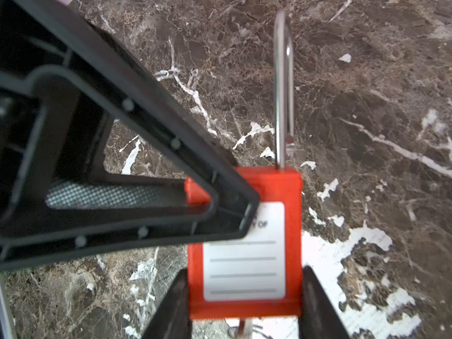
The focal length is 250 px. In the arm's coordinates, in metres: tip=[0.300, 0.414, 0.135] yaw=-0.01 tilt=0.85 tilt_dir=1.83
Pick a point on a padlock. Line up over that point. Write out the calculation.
Padlock: pixel (245, 274)
Spot straight below the gripper: (239, 283)
Gap right in the image ~ 0.006 m
Gap up in the image ~ 0.004 m
Image right, in the arm's axes = (cos(yaw), sin(yaw)) = (cos(-0.01), sin(-0.01)) = (1.000, -0.010)
Image up, in the arm's axes = (-sin(yaw), cos(yaw)) = (0.010, 1.000)
Move = gap right * image right + gap up * image up = 0.006 * (1.000, -0.010) + 0.004 * (0.010, 1.000) = (0.006, 0.004) m
Target = tip + move = (0.300, 0.414) + (0.006, 0.004) = (0.306, 0.418) m
Distance to move = sqrt(0.006**2 + 0.004**2) = 0.007 m
Lined up already (within 0.02 m)? 0.007 < 0.02, so yes
